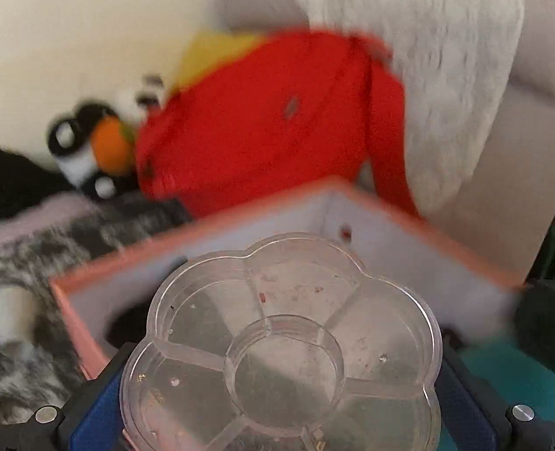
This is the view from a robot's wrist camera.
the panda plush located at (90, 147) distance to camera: 34 centimetres
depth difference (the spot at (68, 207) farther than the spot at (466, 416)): 28 centimetres
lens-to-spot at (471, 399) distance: 6 centimetres
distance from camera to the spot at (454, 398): 7 centimetres
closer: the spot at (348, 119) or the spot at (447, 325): the spot at (447, 325)
